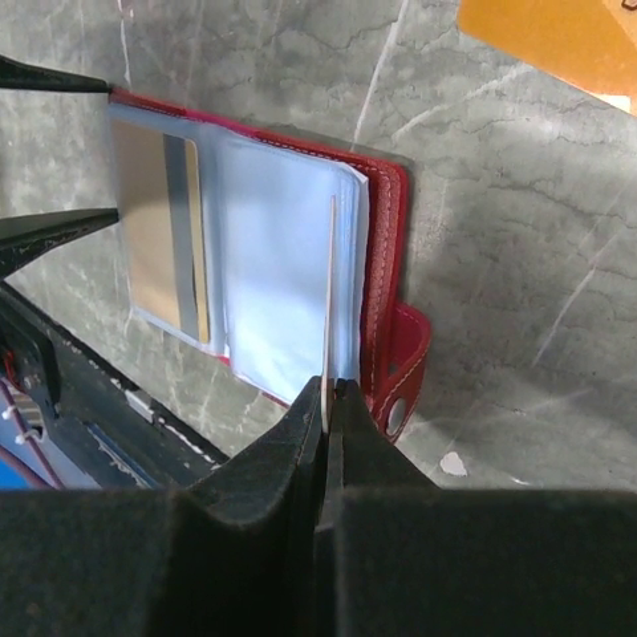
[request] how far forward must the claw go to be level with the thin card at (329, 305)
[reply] approx. 3.7 cm
